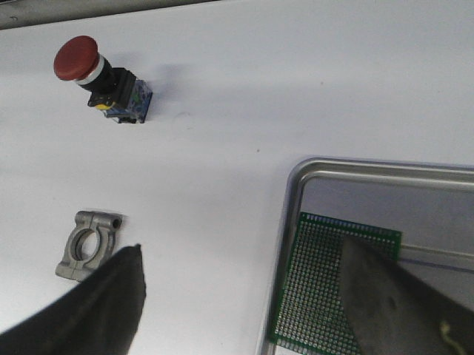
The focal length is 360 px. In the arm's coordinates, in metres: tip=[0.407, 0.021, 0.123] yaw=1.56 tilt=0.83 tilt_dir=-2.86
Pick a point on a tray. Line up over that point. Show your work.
Tray: at (422, 201)
Spot straight below the gripper: (304, 300)
Offset right in the picture ≈ 0.074 m
Offset up in the picture ≈ 0.052 m
Picture right, in the arm's axes = (cos(yaw), sin(yaw)) = (cos(1.56), sin(1.56)) = (0.011, 1.000)
Picture up, in the arm's axes = (-sin(yaw), cos(yaw)) = (-1.000, 0.011)
Move = offset right × picture right + offset up × picture up = 0.074 × (0.011, 1.000) + 0.052 × (-1.000, 0.011) = (-0.051, 0.075) m
Goal = tip + move = (0.407, 0.021) + (-0.051, 0.075) = (0.356, 0.096) m
Distance to move = √((-0.051)² + 0.075²) = 0.091 m
Lined up to begin with (within 0.02 m)? 0.091 ≥ 0.02, so no
